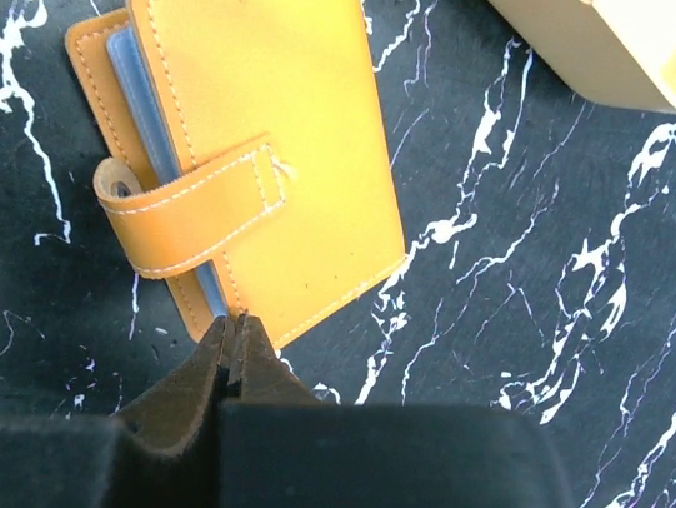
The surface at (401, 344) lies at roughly 22.7 centimeters from the camera.
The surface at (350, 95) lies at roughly 15.8 centimeters from the camera.
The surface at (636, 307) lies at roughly 28.7 centimeters from the camera.
